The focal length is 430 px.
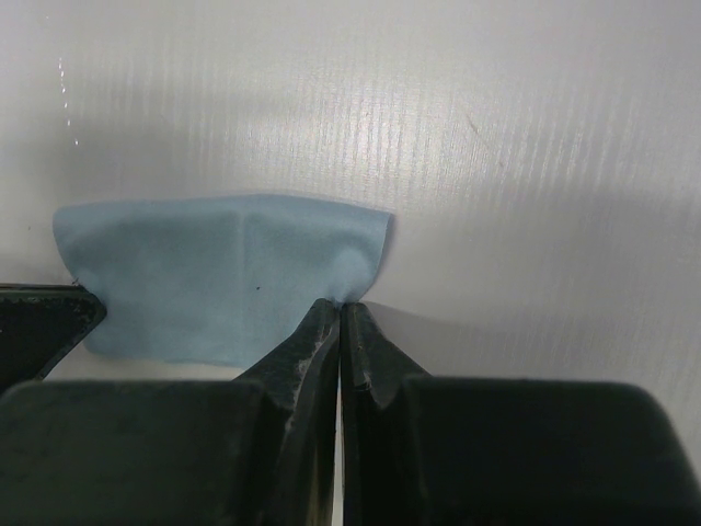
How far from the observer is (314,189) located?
15.1 cm

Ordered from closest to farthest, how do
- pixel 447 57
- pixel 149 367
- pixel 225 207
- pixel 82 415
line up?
1. pixel 82 415
2. pixel 447 57
3. pixel 225 207
4. pixel 149 367

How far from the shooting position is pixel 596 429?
0.031m

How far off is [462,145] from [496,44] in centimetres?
3.1

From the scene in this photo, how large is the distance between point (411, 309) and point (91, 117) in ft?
0.484

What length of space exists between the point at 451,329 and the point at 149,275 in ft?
0.391

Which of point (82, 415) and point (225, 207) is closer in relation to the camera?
point (82, 415)

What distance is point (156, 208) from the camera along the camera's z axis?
0.166 m

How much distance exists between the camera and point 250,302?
0.162 meters

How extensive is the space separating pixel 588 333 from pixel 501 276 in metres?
0.032

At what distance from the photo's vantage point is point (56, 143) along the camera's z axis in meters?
0.178

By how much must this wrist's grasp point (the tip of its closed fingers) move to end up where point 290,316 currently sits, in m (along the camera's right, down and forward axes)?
(-0.019, 0.002, 0.010)

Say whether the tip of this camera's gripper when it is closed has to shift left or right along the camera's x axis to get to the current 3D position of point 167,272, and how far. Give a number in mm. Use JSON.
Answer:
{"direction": "left", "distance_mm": 69}

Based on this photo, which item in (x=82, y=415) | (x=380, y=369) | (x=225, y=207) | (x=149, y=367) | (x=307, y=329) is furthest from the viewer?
(x=149, y=367)

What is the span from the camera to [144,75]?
16.3 cm

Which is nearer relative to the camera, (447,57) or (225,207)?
(447,57)

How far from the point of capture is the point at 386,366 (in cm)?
8.8

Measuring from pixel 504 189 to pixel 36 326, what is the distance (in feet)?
0.560

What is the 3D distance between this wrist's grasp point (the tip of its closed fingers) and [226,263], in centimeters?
4.8

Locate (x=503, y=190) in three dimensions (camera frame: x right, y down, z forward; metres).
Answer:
(0.049, -0.022, 0.135)

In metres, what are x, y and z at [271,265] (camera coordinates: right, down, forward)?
(-0.028, 0.002, 0.157)

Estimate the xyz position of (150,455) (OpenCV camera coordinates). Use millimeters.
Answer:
(-14, 14, 30)

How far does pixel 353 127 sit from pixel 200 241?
71 millimetres

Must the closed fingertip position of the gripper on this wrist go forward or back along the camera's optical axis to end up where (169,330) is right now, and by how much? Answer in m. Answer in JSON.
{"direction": "forward", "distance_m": 0.026}

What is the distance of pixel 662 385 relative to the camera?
5.11 inches

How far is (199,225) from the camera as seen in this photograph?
160 millimetres

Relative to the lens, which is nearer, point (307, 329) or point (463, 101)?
point (307, 329)
